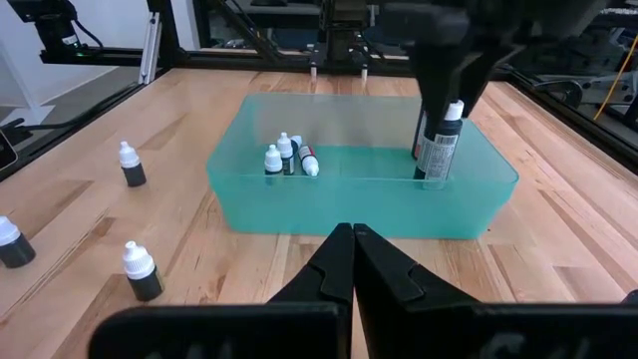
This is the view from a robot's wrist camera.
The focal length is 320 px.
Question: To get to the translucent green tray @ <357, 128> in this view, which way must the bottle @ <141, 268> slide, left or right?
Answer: right

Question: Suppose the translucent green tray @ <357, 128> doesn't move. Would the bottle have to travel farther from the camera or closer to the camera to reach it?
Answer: farther

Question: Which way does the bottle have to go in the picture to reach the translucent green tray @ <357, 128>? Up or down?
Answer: up

